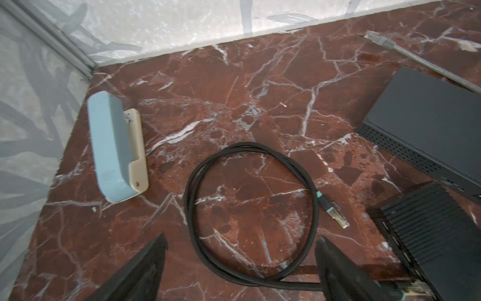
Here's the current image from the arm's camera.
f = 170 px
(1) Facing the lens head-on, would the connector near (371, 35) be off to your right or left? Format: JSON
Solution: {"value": "left"}
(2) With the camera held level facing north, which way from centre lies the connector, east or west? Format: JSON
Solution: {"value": "east"}
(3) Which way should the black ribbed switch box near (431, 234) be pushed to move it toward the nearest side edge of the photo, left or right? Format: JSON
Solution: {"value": "right"}
